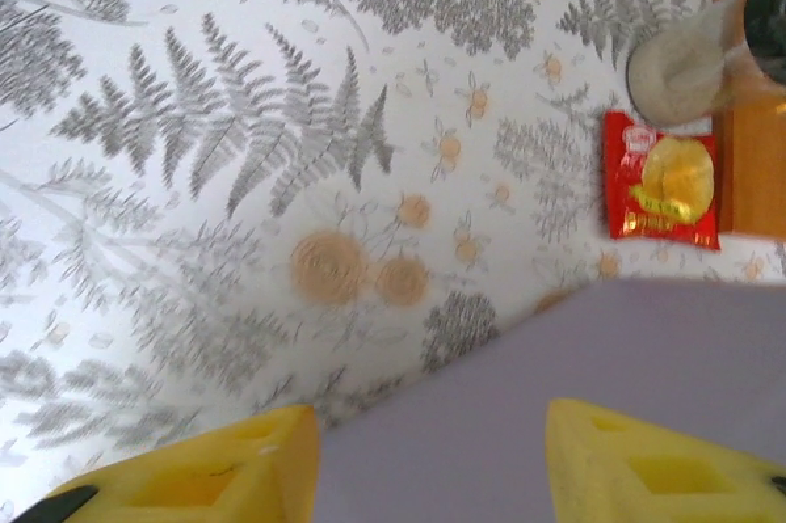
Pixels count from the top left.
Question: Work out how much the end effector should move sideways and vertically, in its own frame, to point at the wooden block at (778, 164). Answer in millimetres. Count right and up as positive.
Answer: [263, -42]

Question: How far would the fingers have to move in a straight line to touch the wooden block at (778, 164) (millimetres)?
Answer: 399

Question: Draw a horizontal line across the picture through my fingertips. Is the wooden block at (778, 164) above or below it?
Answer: above

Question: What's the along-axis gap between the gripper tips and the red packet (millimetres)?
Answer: 253

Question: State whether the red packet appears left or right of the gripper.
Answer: right

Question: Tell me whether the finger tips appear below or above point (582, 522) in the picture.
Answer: above

